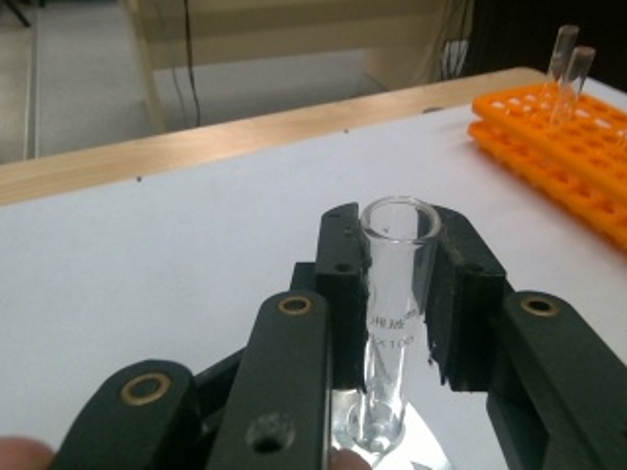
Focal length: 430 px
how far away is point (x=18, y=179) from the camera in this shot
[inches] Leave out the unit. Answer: 15.3
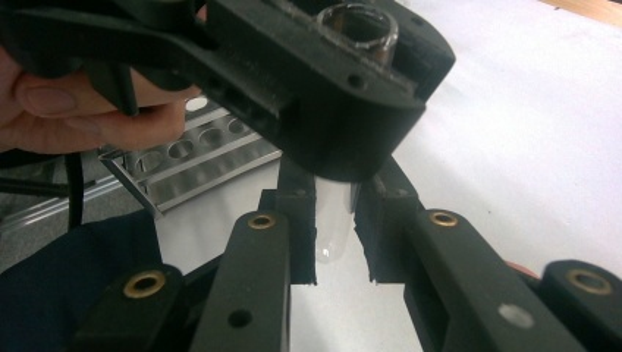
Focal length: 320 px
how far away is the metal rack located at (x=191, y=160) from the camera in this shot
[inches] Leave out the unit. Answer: 8.8
